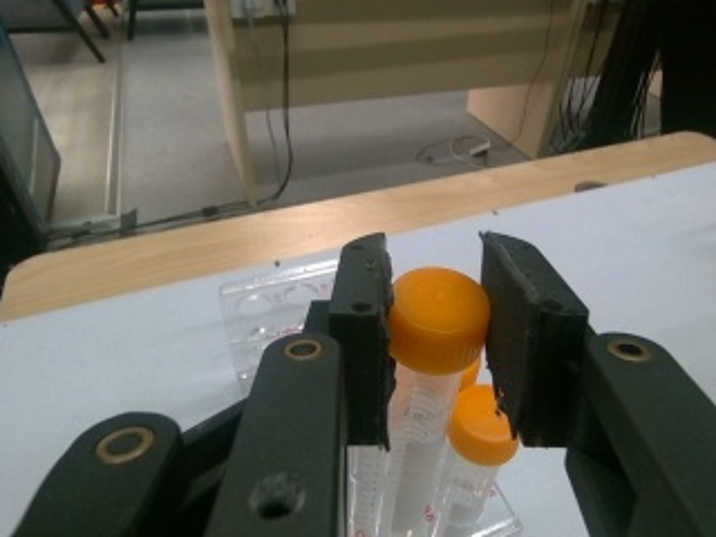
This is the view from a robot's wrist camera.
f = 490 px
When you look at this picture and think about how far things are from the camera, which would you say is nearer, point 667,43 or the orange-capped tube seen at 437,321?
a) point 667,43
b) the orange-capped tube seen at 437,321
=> b) the orange-capped tube seen at 437,321
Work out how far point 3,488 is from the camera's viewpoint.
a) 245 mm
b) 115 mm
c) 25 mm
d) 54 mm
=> a) 245 mm
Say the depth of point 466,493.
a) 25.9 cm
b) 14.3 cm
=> b) 14.3 cm
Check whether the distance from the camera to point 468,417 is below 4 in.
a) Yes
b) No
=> b) No
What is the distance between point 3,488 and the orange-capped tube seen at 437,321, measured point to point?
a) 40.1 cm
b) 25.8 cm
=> b) 25.8 cm
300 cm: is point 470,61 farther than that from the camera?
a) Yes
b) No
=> b) No
